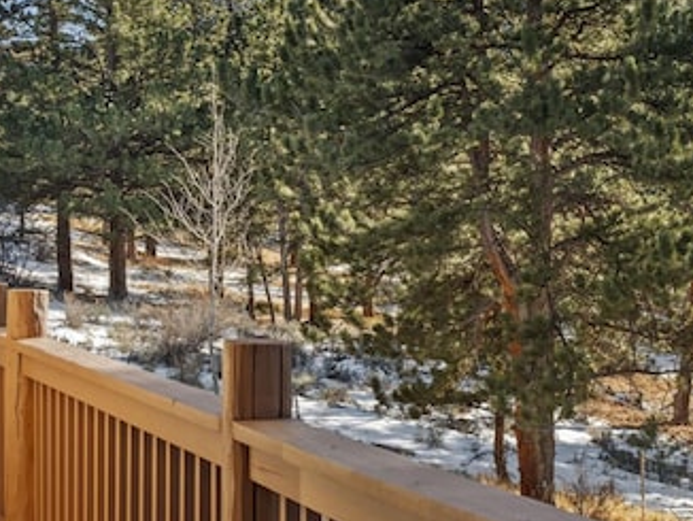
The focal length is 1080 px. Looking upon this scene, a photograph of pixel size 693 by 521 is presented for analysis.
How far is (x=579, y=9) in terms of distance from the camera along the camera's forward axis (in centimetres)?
1070

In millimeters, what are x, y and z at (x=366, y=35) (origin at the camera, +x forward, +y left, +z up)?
(10333, -195, 2162)

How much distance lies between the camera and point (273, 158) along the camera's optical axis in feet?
59.4

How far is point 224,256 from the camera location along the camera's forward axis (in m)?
19.4

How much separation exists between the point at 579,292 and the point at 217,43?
1346 cm

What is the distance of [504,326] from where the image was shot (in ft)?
35.8

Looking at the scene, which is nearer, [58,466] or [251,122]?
[58,466]

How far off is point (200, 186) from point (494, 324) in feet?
25.8

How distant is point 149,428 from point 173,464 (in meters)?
0.12

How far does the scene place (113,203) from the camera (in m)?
19.4

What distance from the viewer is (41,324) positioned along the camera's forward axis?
138 inches

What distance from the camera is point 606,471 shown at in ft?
45.9

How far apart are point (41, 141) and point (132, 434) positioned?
17241 millimetres

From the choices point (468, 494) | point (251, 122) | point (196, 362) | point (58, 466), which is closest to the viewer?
point (468, 494)

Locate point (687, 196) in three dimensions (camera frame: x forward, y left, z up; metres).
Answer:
(10.48, -3.36, 0.63)

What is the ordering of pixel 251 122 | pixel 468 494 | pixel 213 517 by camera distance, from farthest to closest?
pixel 251 122
pixel 213 517
pixel 468 494

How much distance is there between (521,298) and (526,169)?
1.32 metres

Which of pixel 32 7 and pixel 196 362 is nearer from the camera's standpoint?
pixel 196 362

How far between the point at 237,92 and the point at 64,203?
4.52m

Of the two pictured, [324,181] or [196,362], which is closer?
[324,181]

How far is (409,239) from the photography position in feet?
36.7

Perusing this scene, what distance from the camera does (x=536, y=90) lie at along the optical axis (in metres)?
9.88

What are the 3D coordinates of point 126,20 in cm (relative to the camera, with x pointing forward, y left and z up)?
(1997, 401, 440)
